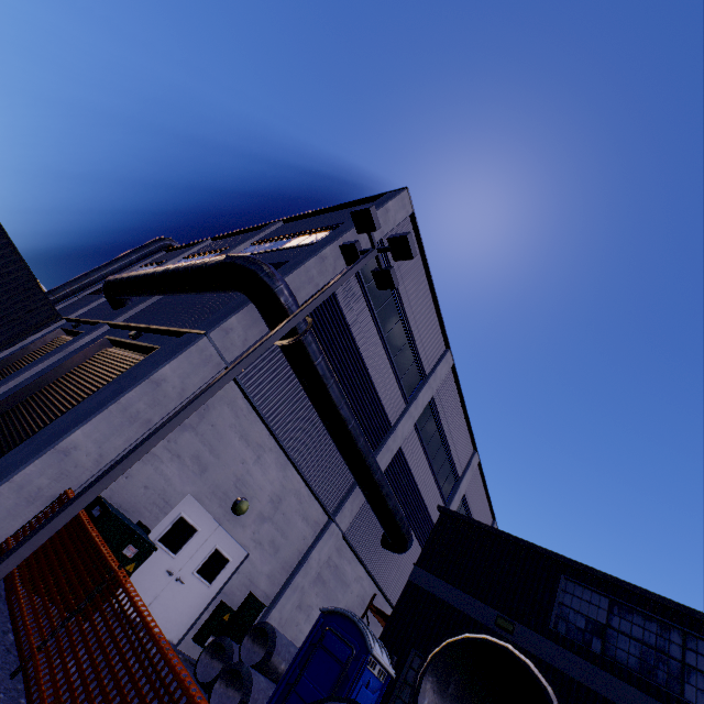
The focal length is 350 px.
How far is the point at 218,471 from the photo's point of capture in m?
9.14

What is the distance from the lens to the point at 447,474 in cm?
1986

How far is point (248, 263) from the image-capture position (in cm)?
836

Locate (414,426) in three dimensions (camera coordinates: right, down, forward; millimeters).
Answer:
(2897, 3461, 16406)

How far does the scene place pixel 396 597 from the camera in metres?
16.6

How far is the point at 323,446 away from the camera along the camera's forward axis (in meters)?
12.0

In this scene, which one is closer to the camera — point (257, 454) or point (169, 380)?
point (169, 380)

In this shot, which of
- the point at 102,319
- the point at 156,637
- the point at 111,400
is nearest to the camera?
the point at 156,637

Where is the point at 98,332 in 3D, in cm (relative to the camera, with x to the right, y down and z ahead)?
(-967, -73, 1343)

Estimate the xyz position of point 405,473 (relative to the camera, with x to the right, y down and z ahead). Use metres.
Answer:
(2.45, 5.59, 16.19)

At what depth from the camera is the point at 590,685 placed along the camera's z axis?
8.27 meters

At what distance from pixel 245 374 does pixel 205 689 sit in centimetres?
724

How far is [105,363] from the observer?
11.3m

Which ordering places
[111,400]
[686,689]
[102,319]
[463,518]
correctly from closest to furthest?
[111,400], [686,689], [463,518], [102,319]

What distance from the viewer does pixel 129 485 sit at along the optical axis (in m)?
7.59

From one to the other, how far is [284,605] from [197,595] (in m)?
3.10

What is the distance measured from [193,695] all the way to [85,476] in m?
5.37

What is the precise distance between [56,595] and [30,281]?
7.33 m

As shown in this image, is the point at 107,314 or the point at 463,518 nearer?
the point at 463,518

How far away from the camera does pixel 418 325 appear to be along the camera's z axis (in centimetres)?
1592

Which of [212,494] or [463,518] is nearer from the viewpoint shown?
[212,494]

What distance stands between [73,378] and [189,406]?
300 inches

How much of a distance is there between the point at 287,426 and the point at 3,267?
7.64 meters
